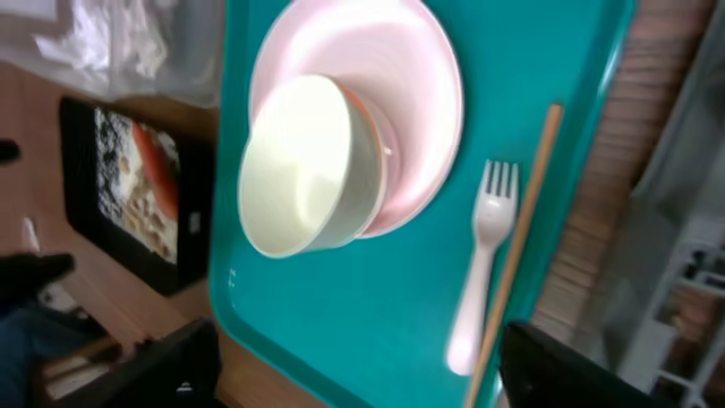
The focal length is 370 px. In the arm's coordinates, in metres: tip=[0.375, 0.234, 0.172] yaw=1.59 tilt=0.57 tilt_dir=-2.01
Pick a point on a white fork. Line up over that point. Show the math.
White fork: pixel (494, 213)
Going straight down, the gripper lands at: (491, 215)
Gap right in the picture ~ 0.002 m
Gap up in the picture ~ 0.002 m
Picture right, in the arm's axes = (cos(yaw), sin(yaw)) = (cos(1.59), sin(1.59)) = (-0.019, 1.000)
Picture up, in the arm's axes = (-sin(yaw), cos(yaw)) = (-1.000, -0.019)
Move = gap right * picture right + gap up * picture up = 0.002 * (-0.019, 1.000) + 0.002 * (-1.000, -0.019) = (-0.002, 0.002) m
Goal = tip + move = (0.375, 0.234) + (-0.002, 0.002) = (0.373, 0.236) m
Distance to move = sqrt((-0.002)**2 + 0.002**2) = 0.003 m
Lined up already (within 0.02 m)? 0.003 < 0.02, so yes
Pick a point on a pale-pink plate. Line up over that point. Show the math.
Pale-pink plate: pixel (370, 43)
Going straight down, the gripper lands at: (491, 215)
Gap right in the picture ~ -0.093 m
Gap up in the picture ~ 0.117 m
Picture right, in the arm's axes = (cos(yaw), sin(yaw)) = (cos(1.59), sin(1.59)) = (-0.019, 1.000)
Picture up, in the arm's axes = (-sin(yaw), cos(yaw)) = (-1.000, -0.019)
Move = gap right * picture right + gap up * picture up = -0.093 * (-0.019, 1.000) + 0.117 * (-1.000, -0.019) = (-0.115, -0.095) m
Goal = tip + move = (0.375, 0.234) + (-0.115, -0.095) = (0.260, 0.139) m
Distance to move = sqrt((-0.115)**2 + (-0.095)**2) = 0.149 m
Lined up already (within 0.02 m)? 0.149 >= 0.02, so no
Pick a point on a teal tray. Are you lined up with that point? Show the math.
Teal tray: pixel (341, 312)
Going straight down, the gripper lands at: (491, 215)
Gap right in the picture ~ -0.123 m
Gap up in the picture ~ -0.104 m
Picture right, in the arm's axes = (cos(yaw), sin(yaw)) = (cos(1.59), sin(1.59)) = (-0.019, 1.000)
Picture up, in the arm's axes = (-sin(yaw), cos(yaw)) = (-1.000, -0.019)
Move = gap right * picture right + gap up * picture up = -0.123 * (-0.019, 1.000) + (-0.104) * (-1.000, -0.019) = (0.106, -0.121) m
Goal = tip + move = (0.375, 0.234) + (0.106, -0.121) = (0.481, 0.113) m
Distance to move = sqrt(0.106**2 + (-0.121)**2) = 0.161 m
Lined up (within 0.02 m)? 0.161 >= 0.02, so no
